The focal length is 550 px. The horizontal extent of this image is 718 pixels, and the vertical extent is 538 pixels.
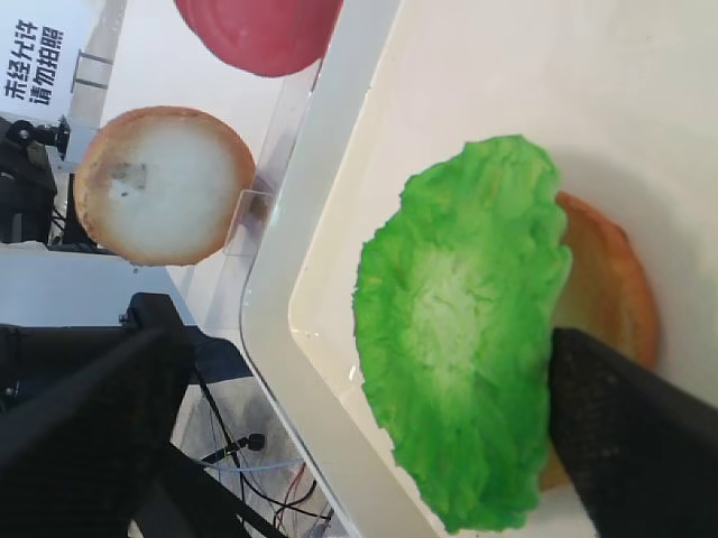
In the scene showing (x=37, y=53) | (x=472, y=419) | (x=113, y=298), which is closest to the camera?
(x=472, y=419)

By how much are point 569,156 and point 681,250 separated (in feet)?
0.16

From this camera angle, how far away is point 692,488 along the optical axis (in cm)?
7.4

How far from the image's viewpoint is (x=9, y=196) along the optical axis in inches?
97.53

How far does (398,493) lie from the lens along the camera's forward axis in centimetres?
22.7

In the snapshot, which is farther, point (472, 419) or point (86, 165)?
point (86, 165)

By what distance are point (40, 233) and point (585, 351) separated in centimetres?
280.1

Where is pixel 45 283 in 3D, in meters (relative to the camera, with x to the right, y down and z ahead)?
(-0.492, 0.049, 0.857)

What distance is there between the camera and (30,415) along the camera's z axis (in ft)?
0.27

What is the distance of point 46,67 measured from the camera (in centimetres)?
241.8

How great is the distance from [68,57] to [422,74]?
106.44 inches

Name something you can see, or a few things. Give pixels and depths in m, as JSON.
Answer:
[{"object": "lettuce", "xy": [460, 325], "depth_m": 0.129}]

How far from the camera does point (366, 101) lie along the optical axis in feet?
0.90

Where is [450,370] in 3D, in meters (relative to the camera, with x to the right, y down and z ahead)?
(0.021, 0.028, 0.129)

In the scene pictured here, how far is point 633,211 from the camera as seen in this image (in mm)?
170

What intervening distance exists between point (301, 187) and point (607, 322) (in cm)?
17.0

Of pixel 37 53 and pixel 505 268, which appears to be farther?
pixel 37 53

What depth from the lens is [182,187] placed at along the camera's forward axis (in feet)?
1.00
